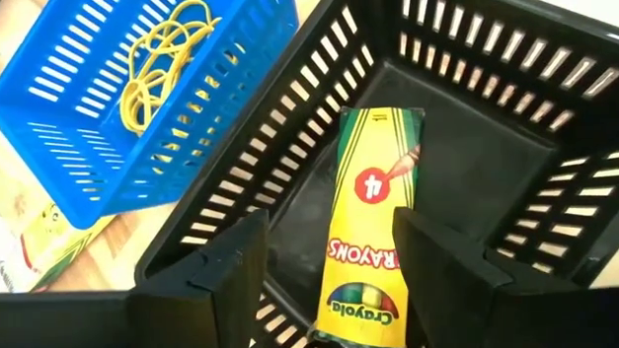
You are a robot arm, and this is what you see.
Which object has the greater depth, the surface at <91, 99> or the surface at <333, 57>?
The surface at <91, 99>
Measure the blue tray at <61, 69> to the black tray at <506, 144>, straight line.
23.7 cm
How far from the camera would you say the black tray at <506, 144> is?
13.4 cm
